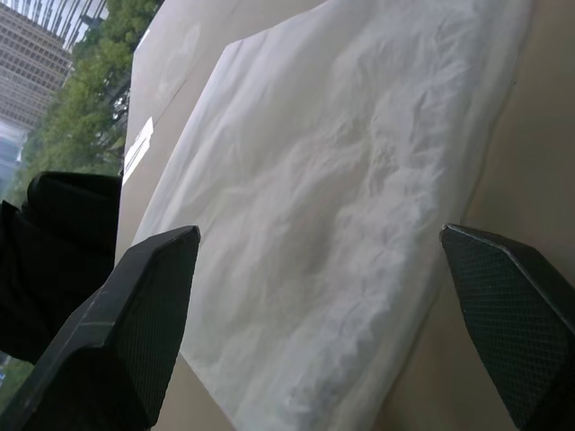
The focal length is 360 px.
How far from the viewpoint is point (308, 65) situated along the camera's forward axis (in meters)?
0.185

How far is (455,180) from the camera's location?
0.102m

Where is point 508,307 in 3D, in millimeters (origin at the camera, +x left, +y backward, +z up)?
(-44, -69, -18)

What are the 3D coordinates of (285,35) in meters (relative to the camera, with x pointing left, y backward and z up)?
(0.001, -0.224, 0.115)

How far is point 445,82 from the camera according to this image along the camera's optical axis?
112 mm

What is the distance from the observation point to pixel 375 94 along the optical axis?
141 mm

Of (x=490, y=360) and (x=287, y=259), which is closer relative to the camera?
(x=490, y=360)

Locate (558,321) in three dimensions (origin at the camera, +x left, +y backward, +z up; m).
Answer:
(-0.045, -0.058, -0.017)

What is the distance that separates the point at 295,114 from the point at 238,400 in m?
0.134

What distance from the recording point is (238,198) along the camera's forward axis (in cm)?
19.5

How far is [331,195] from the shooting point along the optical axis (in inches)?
5.43

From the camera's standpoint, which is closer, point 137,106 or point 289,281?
point 289,281

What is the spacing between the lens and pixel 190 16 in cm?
46.2

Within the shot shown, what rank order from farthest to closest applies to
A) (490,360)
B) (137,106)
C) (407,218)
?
(137,106) > (407,218) > (490,360)

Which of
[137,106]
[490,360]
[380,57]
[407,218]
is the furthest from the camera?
[137,106]

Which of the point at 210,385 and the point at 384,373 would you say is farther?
the point at 210,385

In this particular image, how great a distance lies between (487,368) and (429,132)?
0.223ft

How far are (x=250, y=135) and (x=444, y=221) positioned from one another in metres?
0.133

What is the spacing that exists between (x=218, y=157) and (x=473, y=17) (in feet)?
0.515

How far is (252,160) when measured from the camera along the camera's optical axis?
198 millimetres

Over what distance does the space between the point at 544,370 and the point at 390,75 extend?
11.1 centimetres

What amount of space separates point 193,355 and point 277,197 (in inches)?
3.32

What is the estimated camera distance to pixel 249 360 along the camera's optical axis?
0.139 meters
